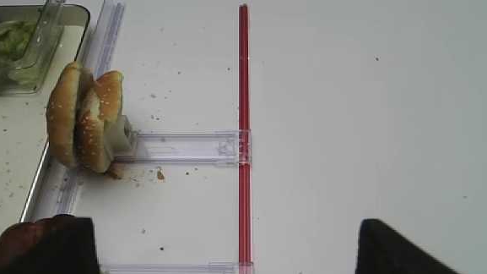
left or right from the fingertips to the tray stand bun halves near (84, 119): Left.
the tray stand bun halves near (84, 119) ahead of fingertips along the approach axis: 22 centimeters.
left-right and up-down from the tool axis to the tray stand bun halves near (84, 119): Left 11 centimeters; down 4 centimeters.
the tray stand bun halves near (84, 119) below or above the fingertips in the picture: Above.
